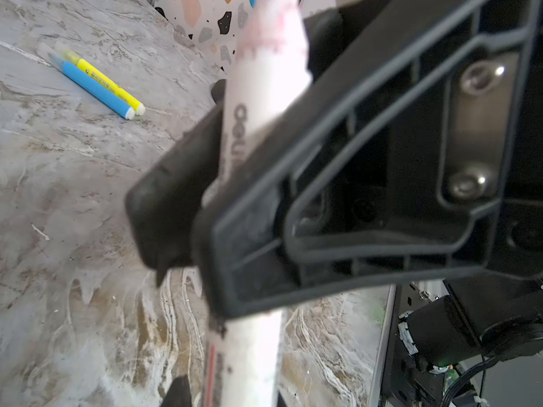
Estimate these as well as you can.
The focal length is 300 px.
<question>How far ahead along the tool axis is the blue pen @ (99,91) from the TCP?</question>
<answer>33.3 centimeters</answer>
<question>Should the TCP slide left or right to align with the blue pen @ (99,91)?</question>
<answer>Left</answer>
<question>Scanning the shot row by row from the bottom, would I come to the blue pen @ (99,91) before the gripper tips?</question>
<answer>No</answer>
